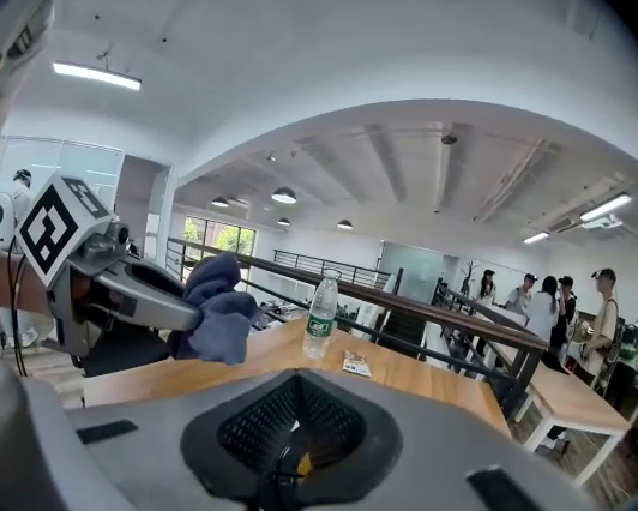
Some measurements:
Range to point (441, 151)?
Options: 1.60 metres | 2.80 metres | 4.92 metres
2.80 metres

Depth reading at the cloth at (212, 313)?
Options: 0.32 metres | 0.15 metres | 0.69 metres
0.15 metres

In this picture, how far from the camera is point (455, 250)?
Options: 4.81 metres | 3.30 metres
4.81 metres

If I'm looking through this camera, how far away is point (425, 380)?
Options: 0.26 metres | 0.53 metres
0.53 metres

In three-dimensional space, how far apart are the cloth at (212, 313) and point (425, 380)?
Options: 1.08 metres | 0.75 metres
0.75 metres

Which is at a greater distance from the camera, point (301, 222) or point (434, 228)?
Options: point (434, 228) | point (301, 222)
point (301, 222)

